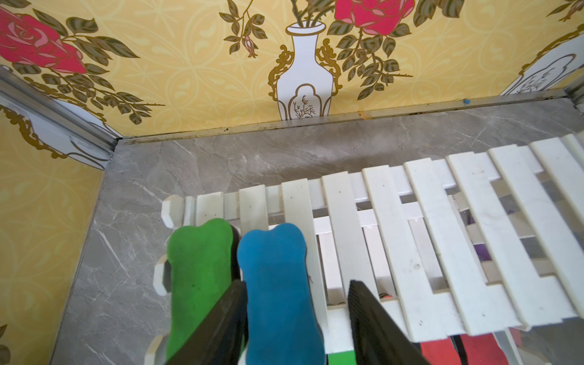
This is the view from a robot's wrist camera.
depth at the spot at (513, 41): 0.390 m.
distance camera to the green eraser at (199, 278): 0.112 m.
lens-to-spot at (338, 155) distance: 0.470 m.
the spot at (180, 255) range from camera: 0.117 m.
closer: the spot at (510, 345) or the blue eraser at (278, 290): The blue eraser at (278, 290).
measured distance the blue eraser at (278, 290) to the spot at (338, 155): 0.393 m.
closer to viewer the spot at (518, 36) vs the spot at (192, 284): The spot at (192, 284).
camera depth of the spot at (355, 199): 0.146 m.
